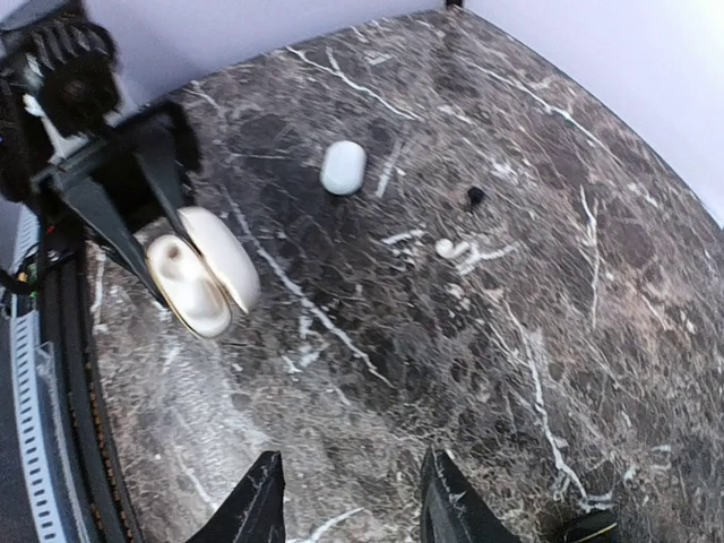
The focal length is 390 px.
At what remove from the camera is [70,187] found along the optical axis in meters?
0.160

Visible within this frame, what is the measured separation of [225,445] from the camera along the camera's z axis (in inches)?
10.76

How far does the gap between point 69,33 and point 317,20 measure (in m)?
0.600

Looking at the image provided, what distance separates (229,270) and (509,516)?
10.14 inches

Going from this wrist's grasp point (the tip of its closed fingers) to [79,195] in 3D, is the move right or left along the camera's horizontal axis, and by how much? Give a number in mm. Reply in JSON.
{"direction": "left", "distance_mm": 138}

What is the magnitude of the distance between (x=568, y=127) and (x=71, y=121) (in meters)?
0.508

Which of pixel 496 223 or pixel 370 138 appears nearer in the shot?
pixel 496 223

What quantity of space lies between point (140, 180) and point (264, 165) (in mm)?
225

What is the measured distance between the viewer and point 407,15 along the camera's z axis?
0.590 meters

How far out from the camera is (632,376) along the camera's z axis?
27.0cm

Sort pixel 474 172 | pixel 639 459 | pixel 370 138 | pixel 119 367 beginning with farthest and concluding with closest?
pixel 370 138, pixel 474 172, pixel 119 367, pixel 639 459

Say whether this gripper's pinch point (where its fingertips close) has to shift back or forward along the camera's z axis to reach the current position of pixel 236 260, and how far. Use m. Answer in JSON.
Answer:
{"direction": "forward", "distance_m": 0.061}

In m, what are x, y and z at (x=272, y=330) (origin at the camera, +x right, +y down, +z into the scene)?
(-0.066, 0.049, 0.319)

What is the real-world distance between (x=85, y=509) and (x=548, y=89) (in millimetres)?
728

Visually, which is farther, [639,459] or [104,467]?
[104,467]

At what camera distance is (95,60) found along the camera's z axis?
11.9 centimetres

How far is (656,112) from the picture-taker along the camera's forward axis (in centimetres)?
39.0

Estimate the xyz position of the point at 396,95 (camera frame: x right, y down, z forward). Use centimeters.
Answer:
(5.8, -22.7, 46.2)

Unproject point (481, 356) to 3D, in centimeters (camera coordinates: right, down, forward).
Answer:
(10.4, 6.8, 29.5)

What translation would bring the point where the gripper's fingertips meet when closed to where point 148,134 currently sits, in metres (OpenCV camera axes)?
(-0.109, -0.126, 0.086)

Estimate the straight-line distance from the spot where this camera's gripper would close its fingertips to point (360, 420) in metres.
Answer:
0.194

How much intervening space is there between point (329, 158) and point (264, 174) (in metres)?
0.079

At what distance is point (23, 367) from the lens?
30.9 centimetres

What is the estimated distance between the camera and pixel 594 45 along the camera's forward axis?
1.417 ft

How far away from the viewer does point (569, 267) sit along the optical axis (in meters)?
0.326

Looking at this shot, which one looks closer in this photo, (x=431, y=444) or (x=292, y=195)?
(x=431, y=444)

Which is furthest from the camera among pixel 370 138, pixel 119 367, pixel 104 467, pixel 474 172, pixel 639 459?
pixel 370 138
